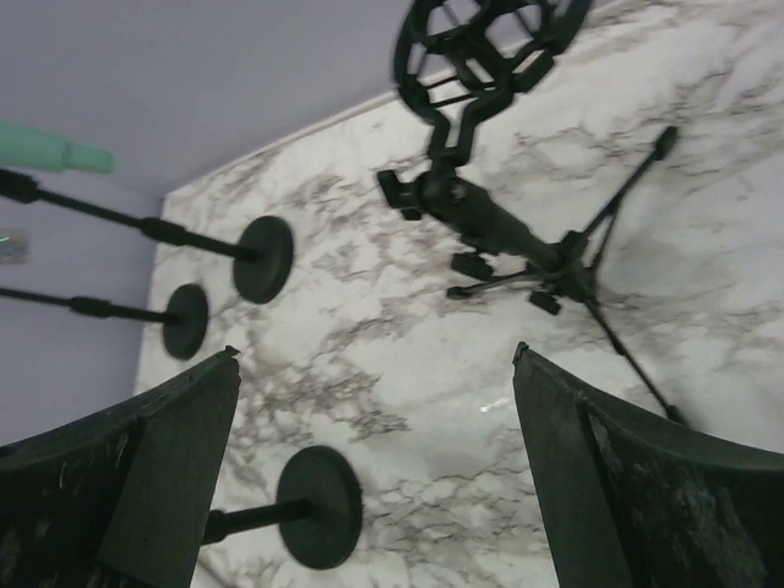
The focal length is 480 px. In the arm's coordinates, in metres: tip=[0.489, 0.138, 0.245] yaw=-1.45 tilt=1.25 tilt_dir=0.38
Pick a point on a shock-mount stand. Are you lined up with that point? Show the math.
Shock-mount stand: at (439, 195)
Spot straight below the gripper: (599, 400)
Offset right in the picture: about 0.006 m, after correcting for the viewing angle (in raw pixels, the point is left of the landing spot)
Offset up in the picture: about 0.068 m
Picture right, in the arm's axes = (cos(yaw), sin(yaw)) = (cos(-1.45), sin(-1.45)) = (0.121, -0.993)
Picture up, in the arm's axes = (-sin(yaw), cos(yaw)) = (0.993, 0.121)
Move = offset right * picture right + offset up * picture up = 0.006 * (0.121, -0.993) + 0.068 * (0.993, 0.121) = (0.068, 0.002) m
Target = tip + move = (0.489, 0.138) + (0.068, 0.002) = (0.557, 0.140) m
Length of the move = sqrt(0.068^2 + 0.002^2) = 0.068 m
Lined up (within 0.02 m)? 0.068 >= 0.02, so no
